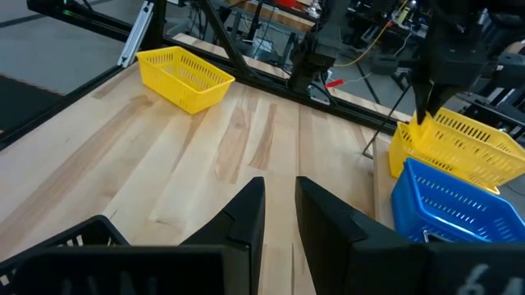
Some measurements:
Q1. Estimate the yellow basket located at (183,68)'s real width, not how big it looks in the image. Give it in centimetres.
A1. That'd be about 16.3 cm.

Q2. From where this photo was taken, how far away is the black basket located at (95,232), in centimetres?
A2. 22.6 cm or so.

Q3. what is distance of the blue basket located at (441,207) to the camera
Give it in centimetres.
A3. 38.3 cm from the camera.

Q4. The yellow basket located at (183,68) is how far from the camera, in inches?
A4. Around 22.1 in.

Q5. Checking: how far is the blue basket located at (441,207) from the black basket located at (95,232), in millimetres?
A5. My estimate is 431 mm.

